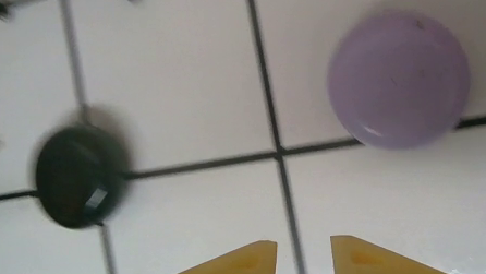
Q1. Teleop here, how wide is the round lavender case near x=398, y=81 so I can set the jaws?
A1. My estimate is 4.8 centimeters.

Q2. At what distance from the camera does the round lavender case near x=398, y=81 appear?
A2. Approximately 14.8 centimeters.

